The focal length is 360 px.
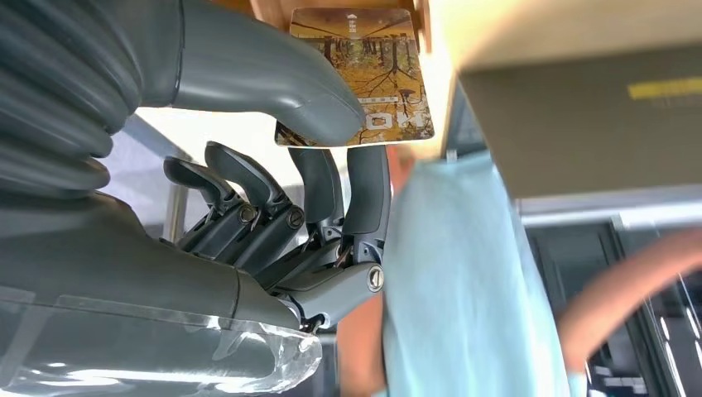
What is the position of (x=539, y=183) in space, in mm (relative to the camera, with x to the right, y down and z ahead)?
(135, -14, 252)

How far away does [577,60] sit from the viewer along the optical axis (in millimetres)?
415

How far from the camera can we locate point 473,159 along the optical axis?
59.8cm

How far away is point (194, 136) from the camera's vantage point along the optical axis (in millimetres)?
548

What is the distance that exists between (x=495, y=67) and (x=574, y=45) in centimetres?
8.6

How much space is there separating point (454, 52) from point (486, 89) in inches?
2.37

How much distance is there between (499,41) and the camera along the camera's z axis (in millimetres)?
392

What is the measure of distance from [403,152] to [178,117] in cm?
35.6

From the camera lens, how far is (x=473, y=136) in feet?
1.84

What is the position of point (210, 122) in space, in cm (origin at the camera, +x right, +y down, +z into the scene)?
(-20.5, -11.8, 52.3)

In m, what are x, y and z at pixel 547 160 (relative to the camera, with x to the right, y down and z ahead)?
(0.152, -0.032, 0.272)

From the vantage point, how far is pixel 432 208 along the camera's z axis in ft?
1.89

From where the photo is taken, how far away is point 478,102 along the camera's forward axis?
36.5 centimetres

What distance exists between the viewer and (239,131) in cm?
55.0

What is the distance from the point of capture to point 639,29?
38.7 cm

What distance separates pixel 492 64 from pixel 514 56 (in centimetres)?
2.5

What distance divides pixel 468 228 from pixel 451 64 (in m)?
0.25
